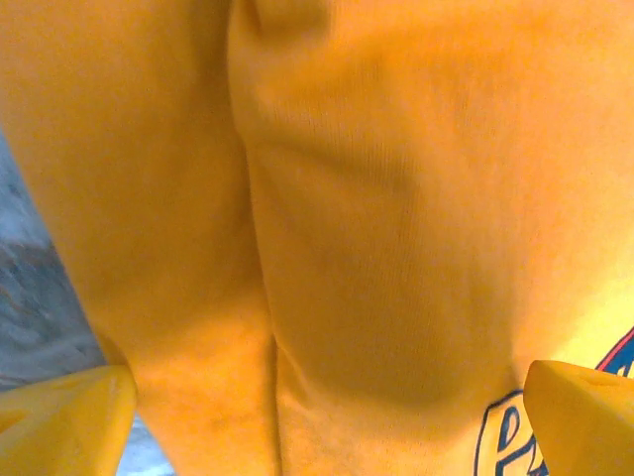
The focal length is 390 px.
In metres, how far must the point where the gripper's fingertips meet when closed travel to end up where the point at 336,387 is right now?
0.002

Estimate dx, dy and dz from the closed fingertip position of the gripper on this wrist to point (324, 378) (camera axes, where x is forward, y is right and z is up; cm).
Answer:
(0.0, -0.1, 0.1)

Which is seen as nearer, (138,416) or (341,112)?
(341,112)

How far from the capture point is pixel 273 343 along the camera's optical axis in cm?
9.9

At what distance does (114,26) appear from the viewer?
6.9 cm

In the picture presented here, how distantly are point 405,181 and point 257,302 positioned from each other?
0.046 m

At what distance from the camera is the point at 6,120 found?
6.9cm

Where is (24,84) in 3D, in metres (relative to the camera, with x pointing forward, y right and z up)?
(0.068, -0.053, 0.027)

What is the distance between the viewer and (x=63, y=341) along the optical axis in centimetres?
8.8

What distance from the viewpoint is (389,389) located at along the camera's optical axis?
0.303ft

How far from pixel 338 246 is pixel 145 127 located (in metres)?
0.045

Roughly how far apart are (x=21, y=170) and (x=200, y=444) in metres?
0.079

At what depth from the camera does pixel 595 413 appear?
0.070 m

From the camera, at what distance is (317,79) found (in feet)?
0.237

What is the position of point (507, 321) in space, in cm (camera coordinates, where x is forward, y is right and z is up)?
(9.3, 4.5, -2.0)

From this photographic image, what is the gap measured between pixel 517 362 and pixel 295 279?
0.061m

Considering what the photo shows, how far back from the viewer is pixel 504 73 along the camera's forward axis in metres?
0.079

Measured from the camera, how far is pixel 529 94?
0.081 m

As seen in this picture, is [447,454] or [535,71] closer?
[535,71]

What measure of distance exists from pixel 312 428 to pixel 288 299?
0.122ft

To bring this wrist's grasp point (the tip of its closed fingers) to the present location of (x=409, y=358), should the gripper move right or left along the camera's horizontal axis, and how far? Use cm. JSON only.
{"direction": "right", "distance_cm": 1.9}

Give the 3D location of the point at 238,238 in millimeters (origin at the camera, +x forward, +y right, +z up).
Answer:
(89, -19, 0)

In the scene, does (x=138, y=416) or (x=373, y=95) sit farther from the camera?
(x=138, y=416)

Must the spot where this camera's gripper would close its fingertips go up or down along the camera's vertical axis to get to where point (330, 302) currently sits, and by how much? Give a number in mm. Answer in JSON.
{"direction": "up", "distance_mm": 21}

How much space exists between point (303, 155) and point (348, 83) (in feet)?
0.052
